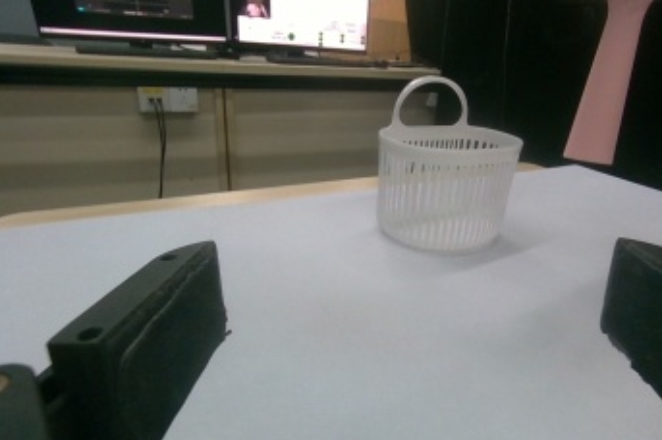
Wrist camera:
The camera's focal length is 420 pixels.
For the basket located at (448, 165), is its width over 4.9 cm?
yes
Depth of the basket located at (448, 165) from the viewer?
approx. 33.2 cm
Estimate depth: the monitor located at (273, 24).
approx. 168.2 cm
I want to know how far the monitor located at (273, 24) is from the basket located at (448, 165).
approx. 162.8 cm
